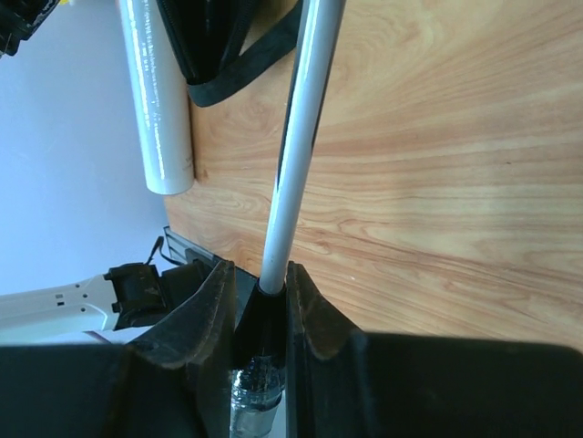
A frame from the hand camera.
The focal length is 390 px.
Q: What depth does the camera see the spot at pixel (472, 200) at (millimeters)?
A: About 169 mm
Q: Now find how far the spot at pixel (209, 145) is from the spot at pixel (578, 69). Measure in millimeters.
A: About 372 mm
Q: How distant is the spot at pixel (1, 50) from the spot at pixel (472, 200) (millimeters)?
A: About 222 mm
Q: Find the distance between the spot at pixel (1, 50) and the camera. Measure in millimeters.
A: About 170 mm
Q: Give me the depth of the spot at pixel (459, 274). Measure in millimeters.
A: About 185 mm
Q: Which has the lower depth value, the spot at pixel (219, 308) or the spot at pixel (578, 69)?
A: The spot at pixel (219, 308)
